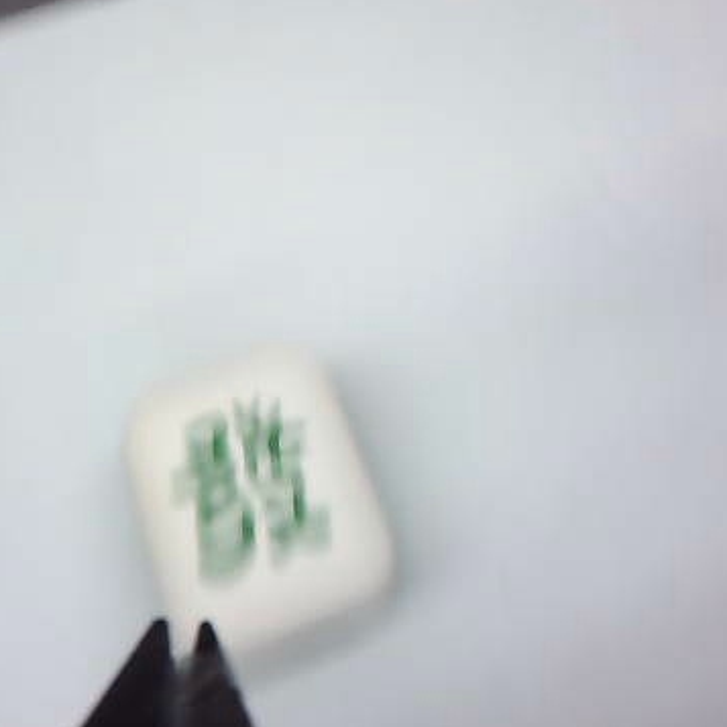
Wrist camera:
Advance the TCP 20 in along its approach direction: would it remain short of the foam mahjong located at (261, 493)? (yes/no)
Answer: No
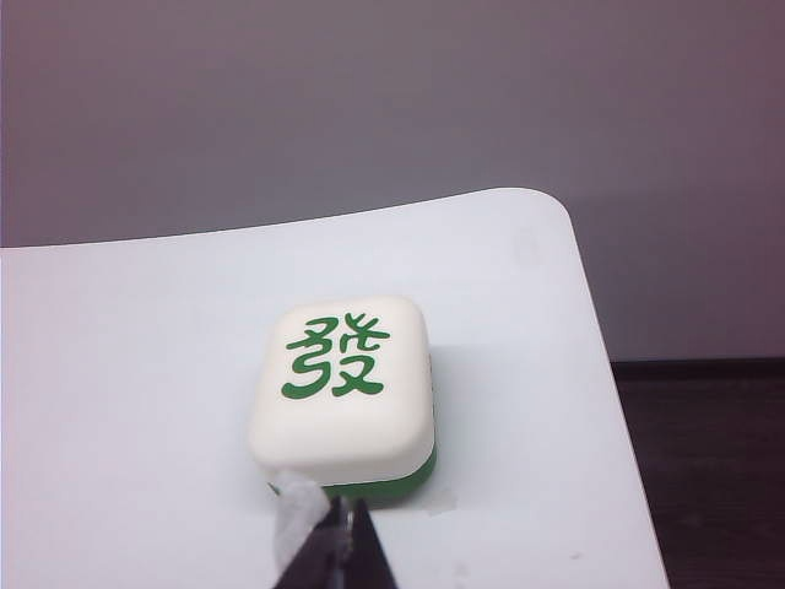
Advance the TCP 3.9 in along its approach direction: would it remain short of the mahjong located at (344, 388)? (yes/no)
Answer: Yes
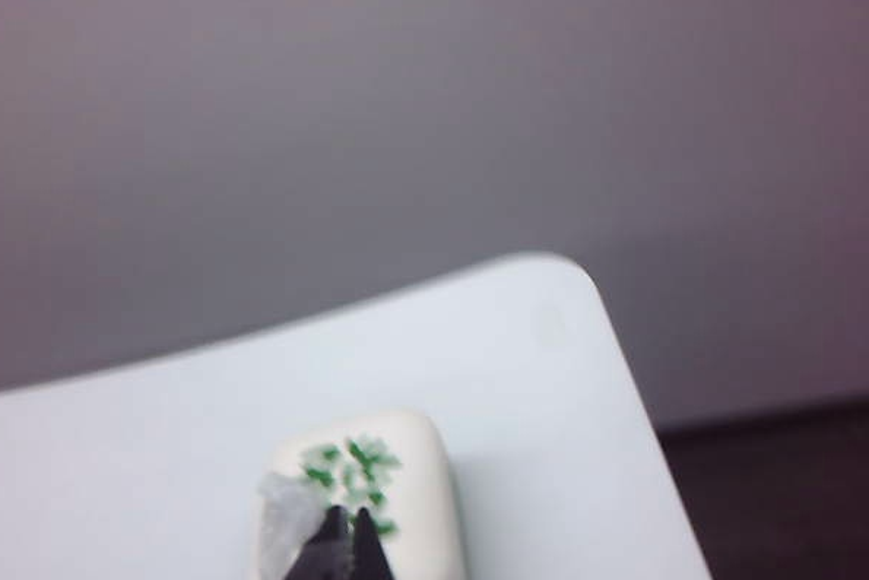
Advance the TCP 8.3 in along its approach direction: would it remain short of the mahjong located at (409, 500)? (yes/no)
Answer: No
